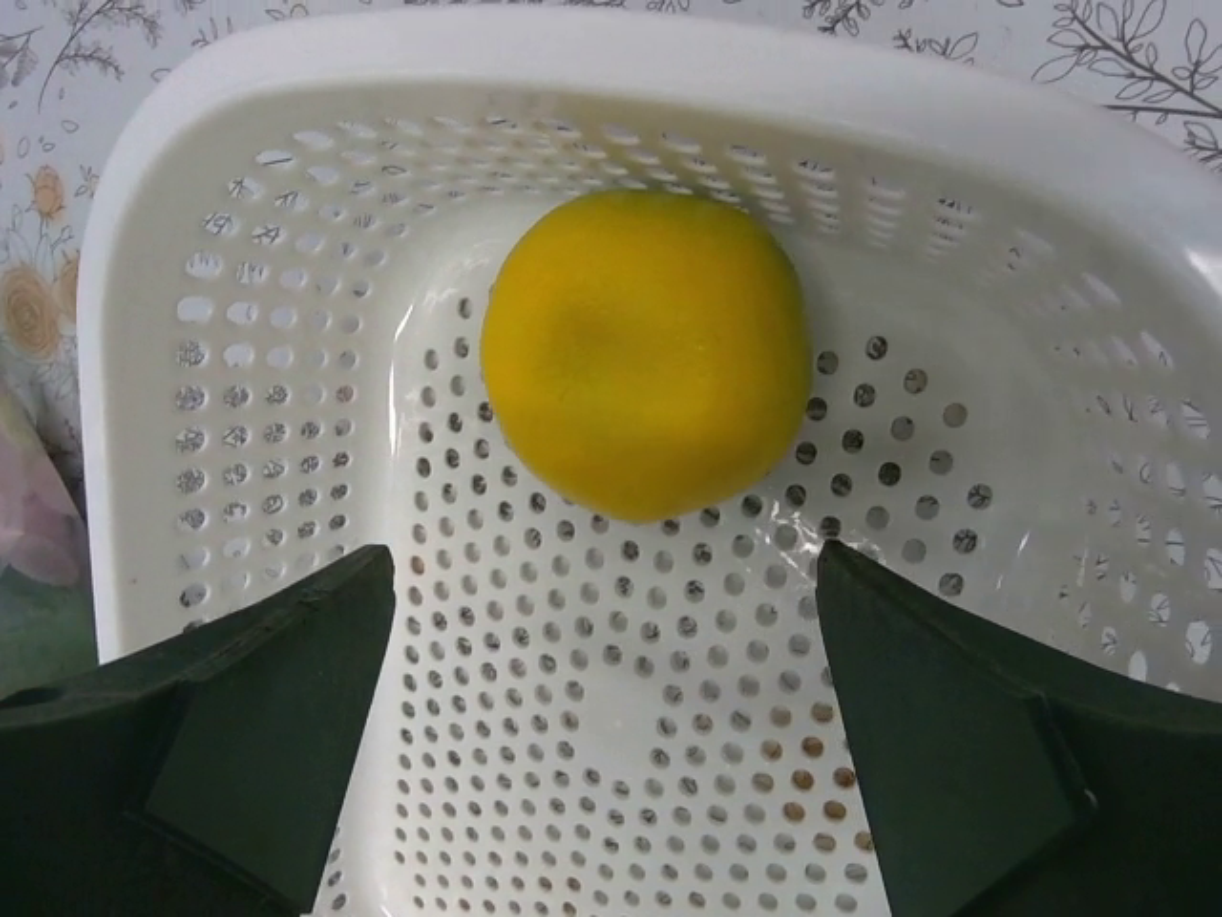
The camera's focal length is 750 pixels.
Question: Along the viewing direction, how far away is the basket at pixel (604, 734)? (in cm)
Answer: 24.2 centimeters.

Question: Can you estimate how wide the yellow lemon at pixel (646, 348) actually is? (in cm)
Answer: Somewhere near 7.0 centimeters.

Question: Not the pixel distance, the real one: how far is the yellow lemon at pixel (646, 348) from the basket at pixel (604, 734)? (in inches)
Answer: Roughly 5.7 inches in a straight line.

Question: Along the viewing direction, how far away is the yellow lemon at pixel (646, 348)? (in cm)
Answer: Its depth is about 14.7 centimeters.

